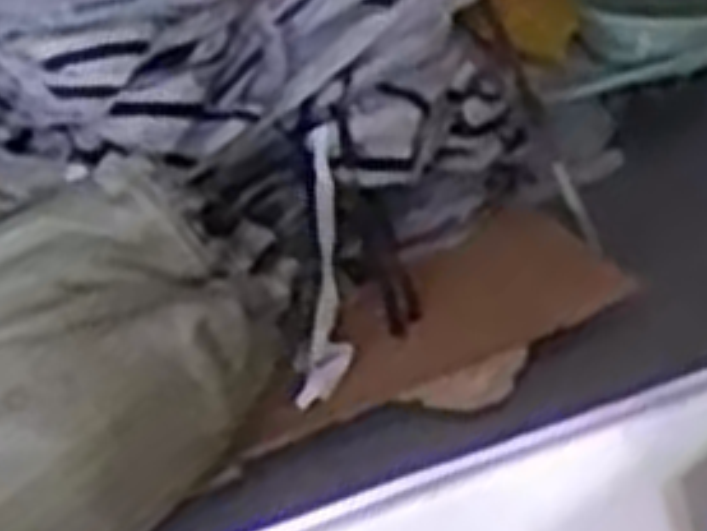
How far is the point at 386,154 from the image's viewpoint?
275.6 cm

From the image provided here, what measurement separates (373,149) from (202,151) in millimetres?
259

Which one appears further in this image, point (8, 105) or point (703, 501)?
point (8, 105)

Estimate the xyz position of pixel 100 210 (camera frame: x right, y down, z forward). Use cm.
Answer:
(-31.0, -6.8, 242.2)

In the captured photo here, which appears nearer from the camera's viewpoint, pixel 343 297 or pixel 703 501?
pixel 703 501

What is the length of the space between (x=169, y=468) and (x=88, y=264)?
0.275m

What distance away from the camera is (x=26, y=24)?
258.7 centimetres

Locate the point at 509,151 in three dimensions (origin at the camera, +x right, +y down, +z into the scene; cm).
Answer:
(23.9, -17.5, 298.1)

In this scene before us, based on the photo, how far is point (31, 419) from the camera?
7.919 feet

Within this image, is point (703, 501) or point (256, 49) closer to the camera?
point (703, 501)

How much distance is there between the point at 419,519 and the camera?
105.0cm

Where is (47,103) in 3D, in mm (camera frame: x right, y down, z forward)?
(-413, -220, 2669)

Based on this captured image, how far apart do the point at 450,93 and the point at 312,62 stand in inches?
8.08

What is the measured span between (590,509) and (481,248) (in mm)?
1842

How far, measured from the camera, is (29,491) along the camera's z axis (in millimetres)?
2378

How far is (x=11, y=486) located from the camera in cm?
237.8

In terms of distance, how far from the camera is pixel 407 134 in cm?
277.5

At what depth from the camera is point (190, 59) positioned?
269.1 centimetres

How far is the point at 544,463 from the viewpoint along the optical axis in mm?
1070

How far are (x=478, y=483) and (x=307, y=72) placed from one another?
169.7 centimetres

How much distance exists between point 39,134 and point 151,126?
0.160 metres
